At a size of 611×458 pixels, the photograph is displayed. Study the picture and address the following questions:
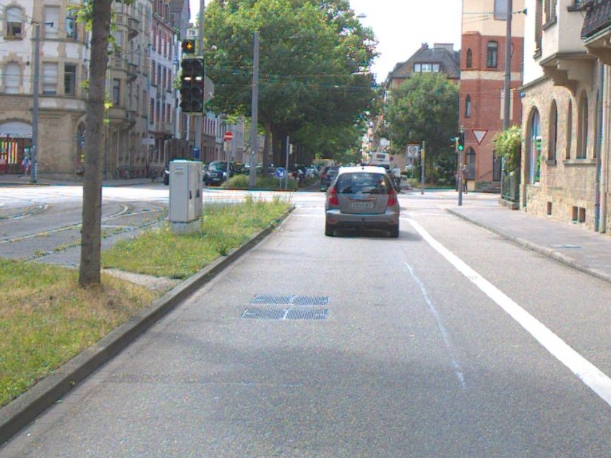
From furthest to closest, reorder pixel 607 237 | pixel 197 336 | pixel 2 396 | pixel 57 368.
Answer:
1. pixel 607 237
2. pixel 197 336
3. pixel 57 368
4. pixel 2 396

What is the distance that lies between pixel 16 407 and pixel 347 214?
64.9 feet

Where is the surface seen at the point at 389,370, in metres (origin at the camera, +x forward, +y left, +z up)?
(9.03, -0.65, -1.04)

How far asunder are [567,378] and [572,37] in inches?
936

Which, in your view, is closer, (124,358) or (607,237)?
(124,358)

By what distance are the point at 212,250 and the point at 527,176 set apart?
86.9ft

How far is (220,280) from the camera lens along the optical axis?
635 inches

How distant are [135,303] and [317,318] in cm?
187

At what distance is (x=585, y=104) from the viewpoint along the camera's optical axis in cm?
3343

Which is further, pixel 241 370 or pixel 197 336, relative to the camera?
pixel 197 336

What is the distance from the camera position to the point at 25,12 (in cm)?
7877

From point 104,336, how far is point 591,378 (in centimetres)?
402

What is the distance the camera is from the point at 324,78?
77.8 meters

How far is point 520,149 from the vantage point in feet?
153

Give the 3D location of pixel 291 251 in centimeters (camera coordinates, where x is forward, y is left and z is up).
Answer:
(2191, 26, -40)

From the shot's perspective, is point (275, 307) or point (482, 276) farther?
point (482, 276)

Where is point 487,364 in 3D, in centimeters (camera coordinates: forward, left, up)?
(935, -146, -103)

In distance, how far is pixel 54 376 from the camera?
818cm

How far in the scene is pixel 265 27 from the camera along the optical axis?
251ft

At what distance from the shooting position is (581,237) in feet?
90.5

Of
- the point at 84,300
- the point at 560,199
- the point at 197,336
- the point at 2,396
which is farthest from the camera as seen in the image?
the point at 560,199

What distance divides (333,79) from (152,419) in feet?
238

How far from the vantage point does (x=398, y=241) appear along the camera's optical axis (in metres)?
25.0
